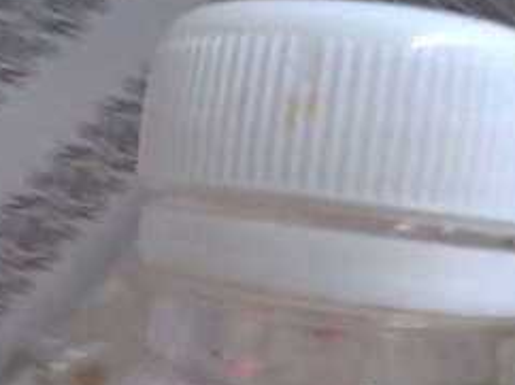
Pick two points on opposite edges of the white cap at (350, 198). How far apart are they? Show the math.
Physical span ≈ 2.8 cm
Endpoints: (338, 304), (375, 4)
Apparent span = √((375 − 338)² + (304 − 4)²) = 302 px
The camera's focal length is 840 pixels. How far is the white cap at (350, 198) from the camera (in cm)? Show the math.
Distance from the camera = focal length × physical span ÷ apparent span = 840 × 2.8 ÷ 302 = 7.8 cm
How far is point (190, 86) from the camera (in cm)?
8.4
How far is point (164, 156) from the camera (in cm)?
8.7
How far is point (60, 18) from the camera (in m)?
0.610
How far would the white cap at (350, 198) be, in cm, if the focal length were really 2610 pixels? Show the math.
Distance from the camera = focal length × physical span ÷ apparent span = 2610 × 2.8 ÷ 302 = 24.2 cm
